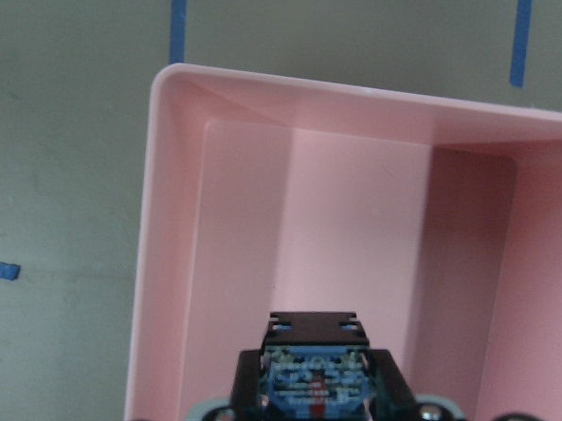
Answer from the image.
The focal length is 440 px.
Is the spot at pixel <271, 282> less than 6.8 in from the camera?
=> no
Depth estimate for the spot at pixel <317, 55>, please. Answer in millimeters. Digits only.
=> 299
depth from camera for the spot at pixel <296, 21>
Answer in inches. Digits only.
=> 11.7
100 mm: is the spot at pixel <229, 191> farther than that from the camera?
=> yes
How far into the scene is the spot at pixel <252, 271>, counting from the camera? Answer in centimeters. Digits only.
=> 30.7
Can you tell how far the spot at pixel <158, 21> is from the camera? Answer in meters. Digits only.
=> 0.296
